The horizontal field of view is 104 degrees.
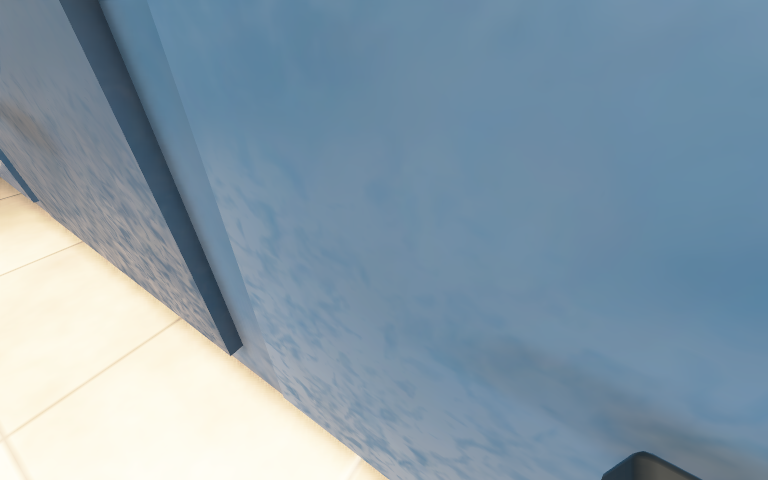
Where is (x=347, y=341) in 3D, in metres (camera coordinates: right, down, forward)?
(-0.037, 0.102, 0.303)

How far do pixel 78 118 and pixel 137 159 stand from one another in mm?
124

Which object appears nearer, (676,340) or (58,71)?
(676,340)

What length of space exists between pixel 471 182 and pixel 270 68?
0.136 metres

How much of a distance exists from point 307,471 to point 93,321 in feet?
2.327

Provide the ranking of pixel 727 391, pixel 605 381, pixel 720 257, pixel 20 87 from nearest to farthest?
pixel 720 257 < pixel 727 391 < pixel 605 381 < pixel 20 87

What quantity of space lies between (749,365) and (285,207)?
26.9cm

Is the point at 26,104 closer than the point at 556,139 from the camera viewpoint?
No

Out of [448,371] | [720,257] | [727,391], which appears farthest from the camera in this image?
[448,371]

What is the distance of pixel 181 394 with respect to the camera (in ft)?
2.179

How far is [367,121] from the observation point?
0.532ft

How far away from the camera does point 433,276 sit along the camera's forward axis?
0.635ft

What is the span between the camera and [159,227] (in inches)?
17.35

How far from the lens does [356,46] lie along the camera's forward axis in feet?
0.474

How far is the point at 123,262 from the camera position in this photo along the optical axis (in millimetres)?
717

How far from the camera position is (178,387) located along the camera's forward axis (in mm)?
676

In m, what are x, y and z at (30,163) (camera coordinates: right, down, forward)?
(-0.836, -0.181, 0.717)

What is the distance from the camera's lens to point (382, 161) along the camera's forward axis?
17.0cm

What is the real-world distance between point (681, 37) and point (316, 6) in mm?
142

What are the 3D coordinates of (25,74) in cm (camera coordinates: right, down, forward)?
(-49.5, -22.8, 41.8)

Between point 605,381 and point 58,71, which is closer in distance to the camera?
point 605,381

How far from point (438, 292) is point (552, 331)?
0.067 m

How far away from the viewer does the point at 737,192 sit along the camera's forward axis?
10.0cm
